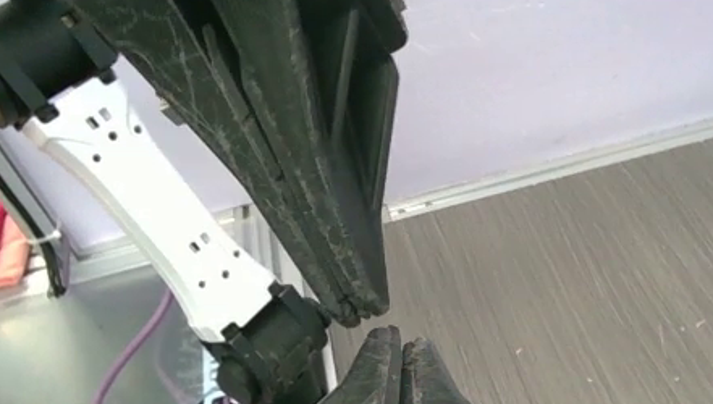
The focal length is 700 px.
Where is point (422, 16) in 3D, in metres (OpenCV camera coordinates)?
(0.071, -0.193, 0.751)

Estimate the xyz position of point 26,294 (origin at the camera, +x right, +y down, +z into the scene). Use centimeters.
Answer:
(-37.8, 10.9, 83.0)

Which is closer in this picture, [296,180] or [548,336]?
[296,180]

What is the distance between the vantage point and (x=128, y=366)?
2.334 feet

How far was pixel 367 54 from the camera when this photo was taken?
199 mm

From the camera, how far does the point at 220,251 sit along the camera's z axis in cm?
51.8

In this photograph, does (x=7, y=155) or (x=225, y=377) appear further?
(x=7, y=155)

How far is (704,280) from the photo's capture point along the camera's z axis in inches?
25.12

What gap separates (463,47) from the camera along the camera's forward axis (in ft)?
2.552

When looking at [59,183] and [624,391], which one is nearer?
[624,391]

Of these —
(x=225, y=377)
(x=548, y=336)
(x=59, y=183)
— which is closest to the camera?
(x=225, y=377)

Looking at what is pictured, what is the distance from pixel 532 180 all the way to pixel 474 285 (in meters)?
0.174

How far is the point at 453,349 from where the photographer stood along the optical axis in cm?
64.1

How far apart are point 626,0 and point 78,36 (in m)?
0.587

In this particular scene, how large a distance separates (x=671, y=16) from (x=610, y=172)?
0.623 ft

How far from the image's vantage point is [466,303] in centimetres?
68.1

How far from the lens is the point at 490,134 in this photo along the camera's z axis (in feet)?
2.808

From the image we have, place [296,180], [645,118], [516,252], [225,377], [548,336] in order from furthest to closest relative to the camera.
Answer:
[645,118] > [516,252] > [548,336] > [225,377] > [296,180]

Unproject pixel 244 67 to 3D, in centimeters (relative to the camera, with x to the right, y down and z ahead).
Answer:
(-2.4, -2.9, 15.7)

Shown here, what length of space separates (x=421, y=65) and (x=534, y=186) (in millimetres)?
186

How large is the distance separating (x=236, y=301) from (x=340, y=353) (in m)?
0.188

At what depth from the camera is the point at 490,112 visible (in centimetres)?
83.6

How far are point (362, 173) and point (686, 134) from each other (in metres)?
0.734
